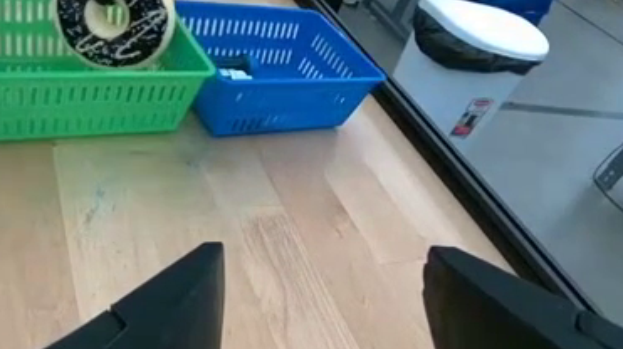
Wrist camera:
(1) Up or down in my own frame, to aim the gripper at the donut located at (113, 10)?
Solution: Move the gripper up.
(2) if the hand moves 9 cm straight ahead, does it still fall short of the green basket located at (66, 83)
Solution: yes
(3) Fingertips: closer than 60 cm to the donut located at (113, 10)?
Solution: yes
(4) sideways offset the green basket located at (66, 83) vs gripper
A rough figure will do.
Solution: Should be 13 cm left.
